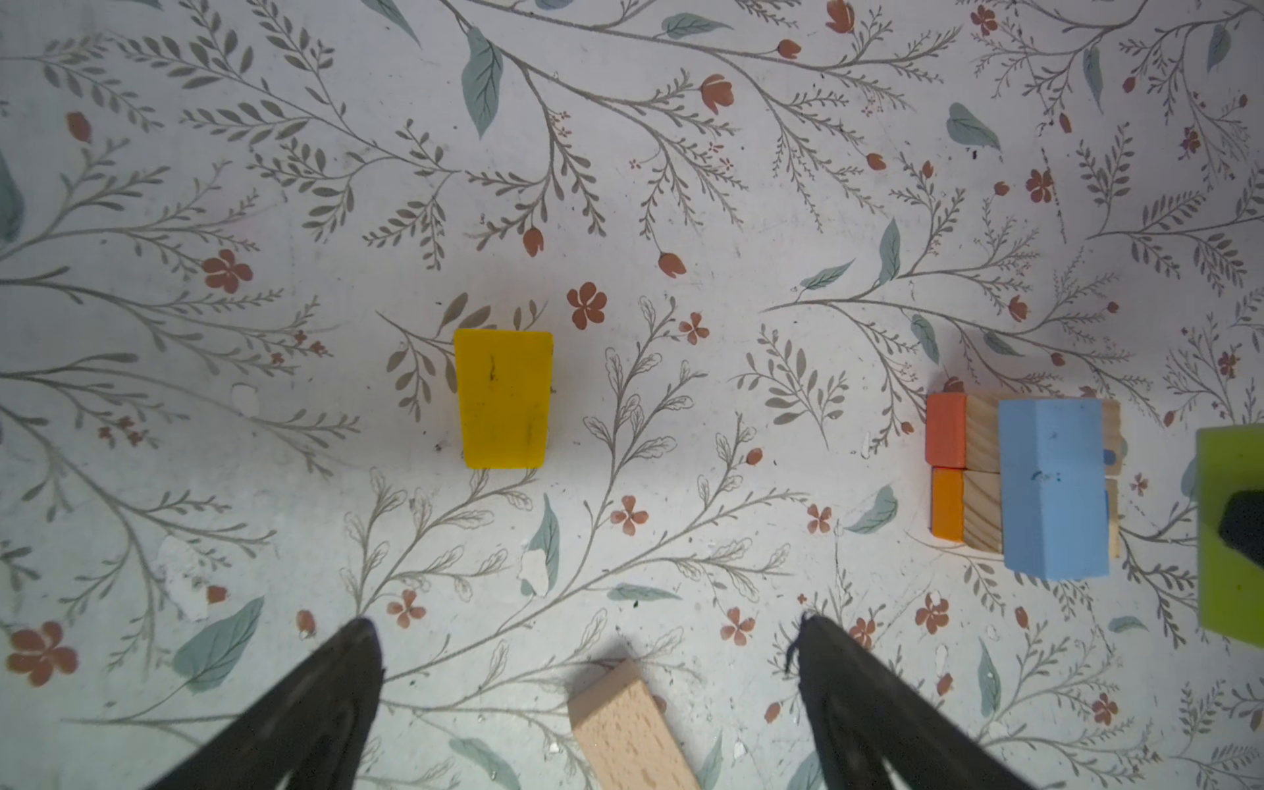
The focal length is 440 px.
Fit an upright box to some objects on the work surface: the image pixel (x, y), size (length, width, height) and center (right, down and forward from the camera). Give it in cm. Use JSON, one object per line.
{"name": "yellow block", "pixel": [504, 378], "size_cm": [4.1, 2.9, 3.9], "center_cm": [-4.3, 0.4, 14.7]}

